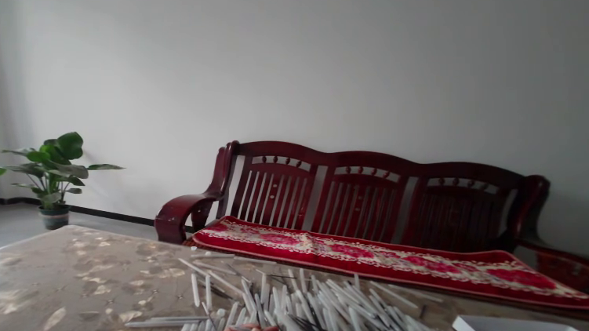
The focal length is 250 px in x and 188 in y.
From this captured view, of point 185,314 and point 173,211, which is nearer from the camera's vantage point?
point 185,314

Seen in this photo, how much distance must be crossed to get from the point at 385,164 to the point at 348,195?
308 mm

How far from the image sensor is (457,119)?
61.33 inches

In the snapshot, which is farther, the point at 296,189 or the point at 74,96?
the point at 74,96

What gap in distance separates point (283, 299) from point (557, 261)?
134.9 centimetres

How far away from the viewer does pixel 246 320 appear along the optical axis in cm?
37.6

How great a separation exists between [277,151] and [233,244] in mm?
794

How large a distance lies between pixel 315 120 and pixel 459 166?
863 millimetres

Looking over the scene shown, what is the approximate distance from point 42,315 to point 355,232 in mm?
1384

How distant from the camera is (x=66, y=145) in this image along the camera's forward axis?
144.9 cm

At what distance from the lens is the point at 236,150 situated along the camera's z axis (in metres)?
1.526

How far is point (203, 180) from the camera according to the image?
1.536 meters

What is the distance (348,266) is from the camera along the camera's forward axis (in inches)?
35.65

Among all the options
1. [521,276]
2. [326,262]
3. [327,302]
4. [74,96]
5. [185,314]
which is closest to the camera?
[185,314]

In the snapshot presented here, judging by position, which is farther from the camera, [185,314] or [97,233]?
[97,233]

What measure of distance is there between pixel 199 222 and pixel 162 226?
0.996 ft

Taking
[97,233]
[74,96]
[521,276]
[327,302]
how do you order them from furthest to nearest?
1. [74,96]
2. [521,276]
3. [97,233]
4. [327,302]

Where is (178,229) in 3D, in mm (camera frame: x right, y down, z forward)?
(-473, 345, 910)

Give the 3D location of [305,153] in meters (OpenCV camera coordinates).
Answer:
(0.058, -0.085, 1.525)

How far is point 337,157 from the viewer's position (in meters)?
1.507

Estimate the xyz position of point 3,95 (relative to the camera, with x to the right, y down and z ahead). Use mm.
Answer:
(-2089, -674, 1670)

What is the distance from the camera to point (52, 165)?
1.279m

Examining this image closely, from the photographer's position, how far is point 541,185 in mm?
1424
